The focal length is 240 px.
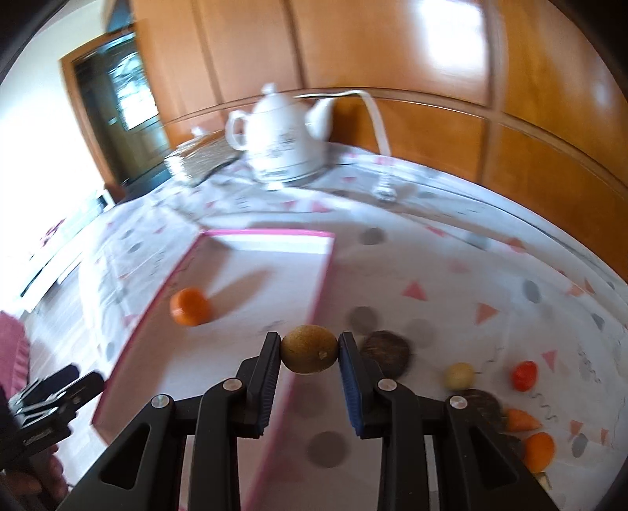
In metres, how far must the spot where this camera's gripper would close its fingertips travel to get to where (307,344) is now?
0.022

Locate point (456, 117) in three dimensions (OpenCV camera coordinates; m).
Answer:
(0.230, -0.243, 0.264)

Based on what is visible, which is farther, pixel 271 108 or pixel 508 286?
pixel 271 108

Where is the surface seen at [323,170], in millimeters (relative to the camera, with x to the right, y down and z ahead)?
(29, -198, 434)

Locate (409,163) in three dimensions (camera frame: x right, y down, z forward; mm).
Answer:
(175, -193, 364)

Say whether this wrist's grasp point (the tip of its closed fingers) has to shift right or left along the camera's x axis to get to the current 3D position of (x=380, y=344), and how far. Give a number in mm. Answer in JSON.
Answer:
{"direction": "right", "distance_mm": 55}

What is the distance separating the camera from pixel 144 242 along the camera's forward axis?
0.403 meters

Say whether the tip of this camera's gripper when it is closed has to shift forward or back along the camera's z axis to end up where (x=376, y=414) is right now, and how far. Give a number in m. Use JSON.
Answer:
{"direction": "back", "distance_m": 0.065}

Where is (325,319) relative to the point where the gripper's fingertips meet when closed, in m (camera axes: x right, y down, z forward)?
(0.015, 0.006, 0.095)

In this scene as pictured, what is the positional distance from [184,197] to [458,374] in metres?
0.601

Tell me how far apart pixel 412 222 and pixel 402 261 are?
0.058m

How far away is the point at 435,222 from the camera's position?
0.271 m

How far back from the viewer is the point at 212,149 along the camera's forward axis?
1.735ft

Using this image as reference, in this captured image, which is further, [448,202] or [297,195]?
[297,195]

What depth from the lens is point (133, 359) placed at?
204 millimetres

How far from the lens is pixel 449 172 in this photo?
33.7cm

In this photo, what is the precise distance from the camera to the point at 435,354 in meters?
0.185

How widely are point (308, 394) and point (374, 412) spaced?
128 mm

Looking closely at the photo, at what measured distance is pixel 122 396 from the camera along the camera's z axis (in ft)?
0.594

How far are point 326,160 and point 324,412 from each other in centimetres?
43.1

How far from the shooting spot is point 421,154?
35.3 cm

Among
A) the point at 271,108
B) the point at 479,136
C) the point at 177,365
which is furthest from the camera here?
the point at 271,108

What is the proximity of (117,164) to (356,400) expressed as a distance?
4392 millimetres

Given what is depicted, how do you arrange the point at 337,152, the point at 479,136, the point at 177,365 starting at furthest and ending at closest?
the point at 337,152 > the point at 479,136 > the point at 177,365

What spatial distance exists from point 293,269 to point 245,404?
8.26 inches

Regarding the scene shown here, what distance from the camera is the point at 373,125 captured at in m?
0.377

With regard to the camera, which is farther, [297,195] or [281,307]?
[297,195]
